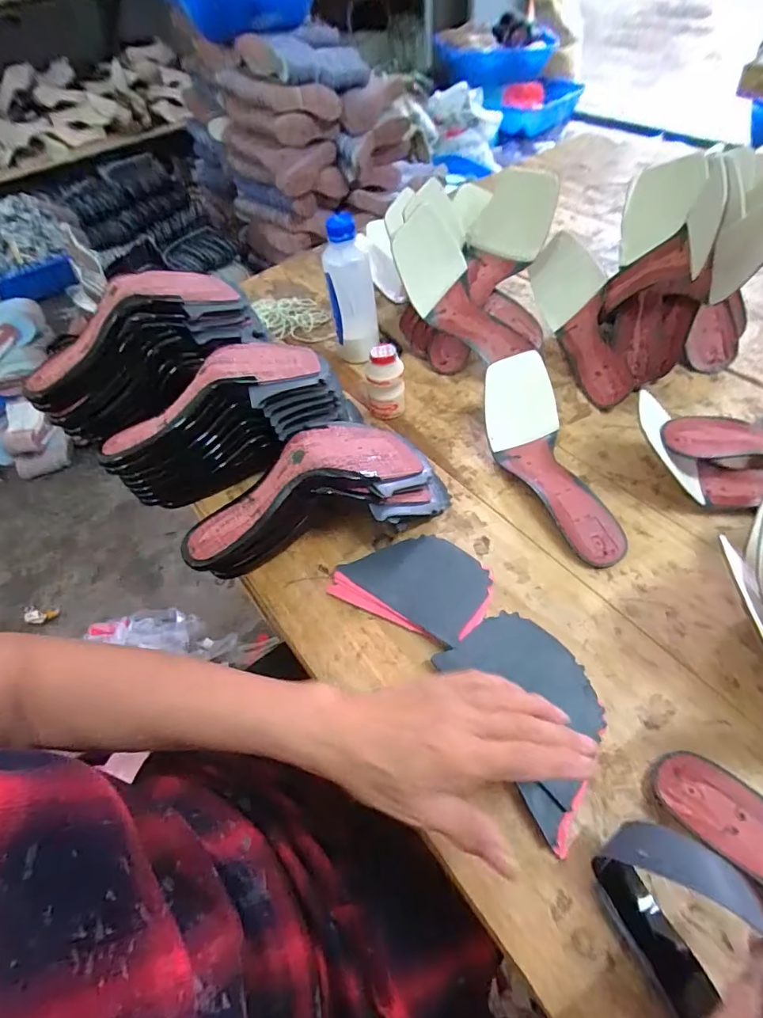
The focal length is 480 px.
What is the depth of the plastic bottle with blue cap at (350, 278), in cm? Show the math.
Endpoints: (335, 213), (364, 363)
Physical size ≈ 19.0 cm
Apparent size = sqrt((364 - 335)^2 + (363 - 213)^2) = 153 px
Depth = focal length * physical size / apparent size = 480 * 19.0 / 153 = 59.6 cm
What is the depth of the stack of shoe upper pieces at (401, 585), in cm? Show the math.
Endpoints: (337, 566), (474, 627)
Physical size ≈ 14.0 cm
Apparent size = sqrt((474 - 337)^2 + (627 - 566)^2) = 150 px
Depth = focal length * physical size / apparent size = 480 * 14.0 / 150 = 44.8 cm
